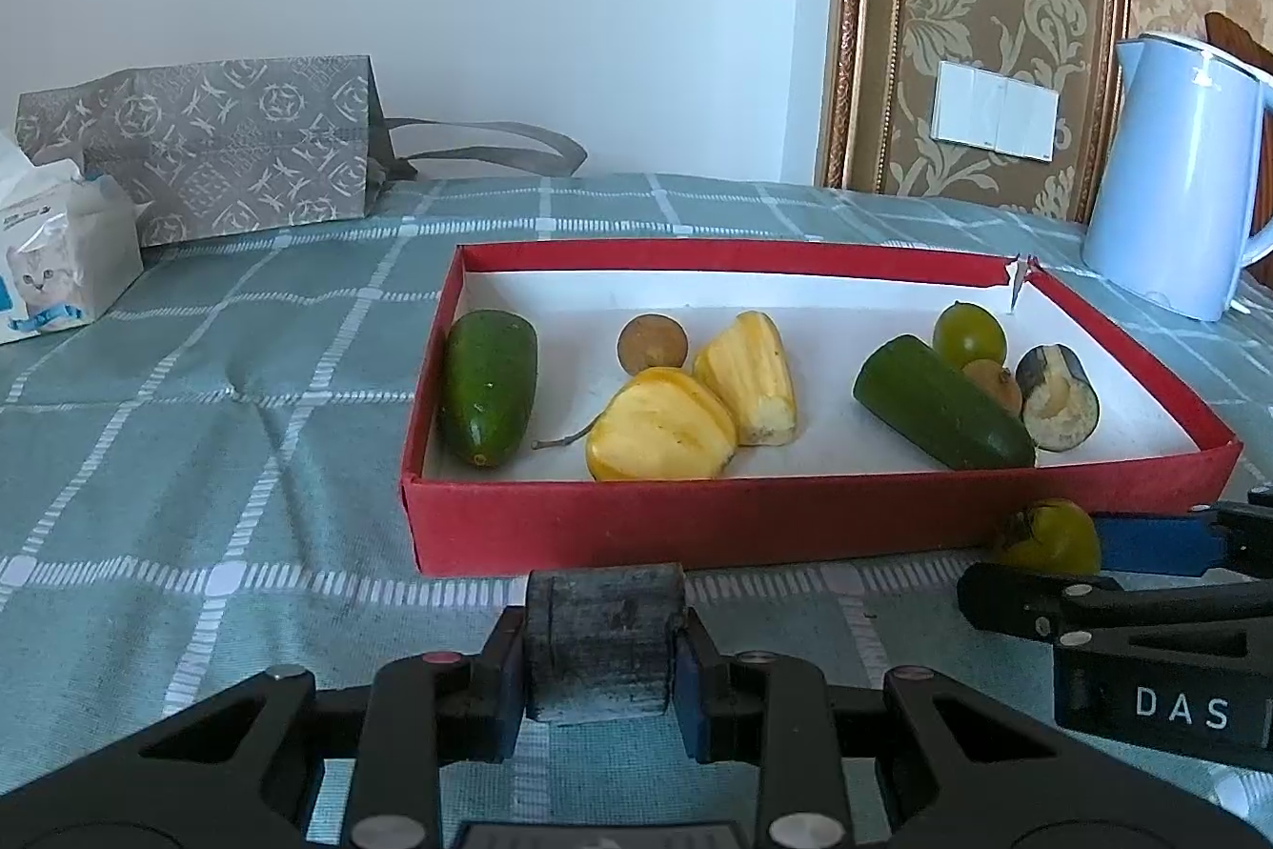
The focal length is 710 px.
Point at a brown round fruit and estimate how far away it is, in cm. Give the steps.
Location: (651, 341)
Edge pixels: (616, 348), (686, 337)
Size in the image = √((686 - 616)² + (348 - 337)²) = 71 px
Real size ≈ 2.7 cm
Depth = focal length × real size / size in the image = 710 × 2.7 / 71 = 27.0 cm
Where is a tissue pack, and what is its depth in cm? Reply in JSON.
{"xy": [58, 255], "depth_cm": 30.4}
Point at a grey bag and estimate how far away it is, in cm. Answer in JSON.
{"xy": [222, 148], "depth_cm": 41.6}
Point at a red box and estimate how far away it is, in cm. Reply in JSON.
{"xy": [471, 522], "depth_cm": 17.7}
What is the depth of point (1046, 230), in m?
0.581
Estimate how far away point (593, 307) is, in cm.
33.8
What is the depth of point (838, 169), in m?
0.670
